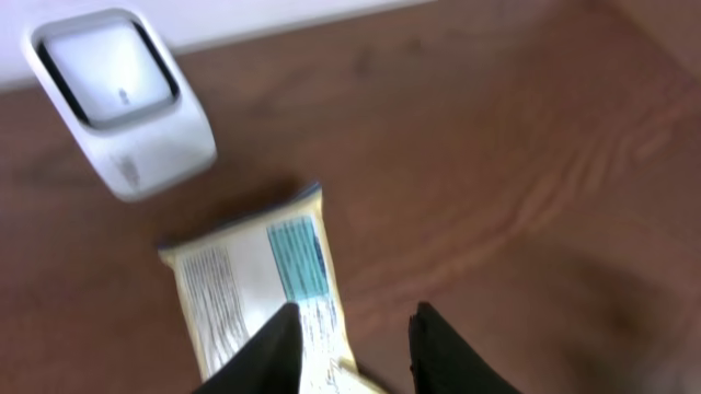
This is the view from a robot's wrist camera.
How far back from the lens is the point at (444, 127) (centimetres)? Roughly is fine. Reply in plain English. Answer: Looking through the camera, the point at (444, 127) is about 41 cm away.
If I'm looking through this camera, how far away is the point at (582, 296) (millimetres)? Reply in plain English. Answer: The point at (582, 296) has a depth from the camera of 349 mm.
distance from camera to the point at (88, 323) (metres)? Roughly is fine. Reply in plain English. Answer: The camera sees the point at (88, 323) at a depth of 0.25 m.
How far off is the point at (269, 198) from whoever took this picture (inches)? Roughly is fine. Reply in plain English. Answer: The point at (269, 198) lies at roughly 13 in from the camera.
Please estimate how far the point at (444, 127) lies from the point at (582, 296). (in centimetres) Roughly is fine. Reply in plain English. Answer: The Euclidean distance from the point at (444, 127) to the point at (582, 296) measures 22 cm.
